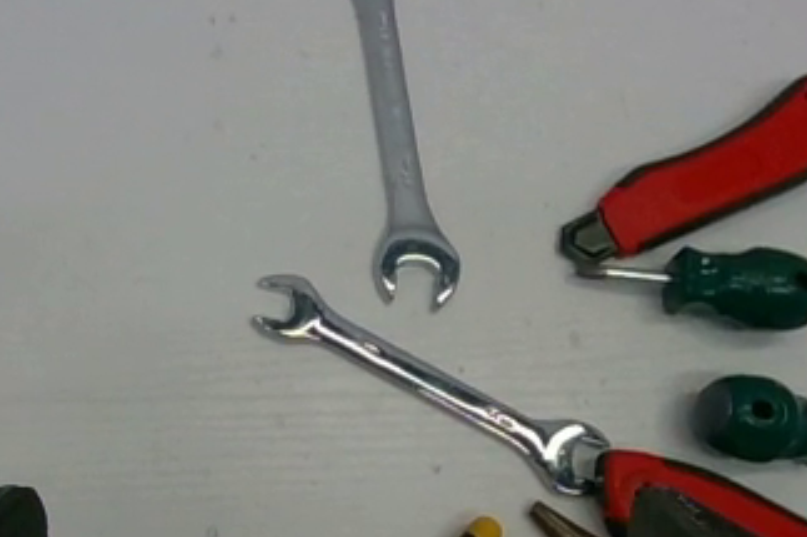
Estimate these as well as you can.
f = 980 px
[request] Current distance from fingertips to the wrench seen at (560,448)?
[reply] Approximately 9.2 inches.
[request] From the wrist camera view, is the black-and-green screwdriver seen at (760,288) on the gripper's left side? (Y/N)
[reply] N
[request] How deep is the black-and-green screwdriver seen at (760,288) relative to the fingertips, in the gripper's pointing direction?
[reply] 7.4 inches more.
